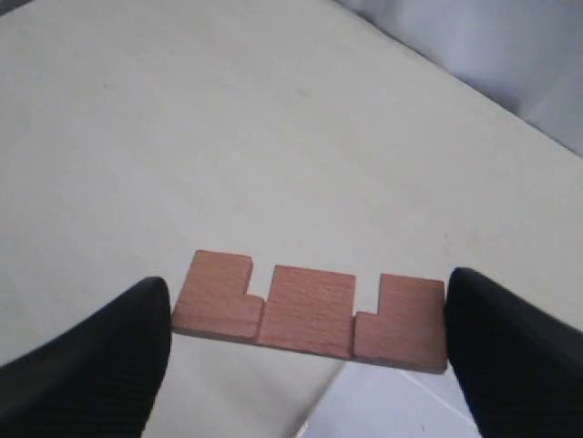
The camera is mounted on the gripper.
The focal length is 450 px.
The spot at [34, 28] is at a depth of 40.2 centimeters.
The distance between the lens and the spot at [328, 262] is 32.2 centimeters.
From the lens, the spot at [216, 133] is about 36.8 centimeters away.
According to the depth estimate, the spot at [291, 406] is 27.1 centimeters from the camera.
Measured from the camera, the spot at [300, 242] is 32.7 centimeters away.
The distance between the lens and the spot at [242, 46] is 42.3 centimeters.
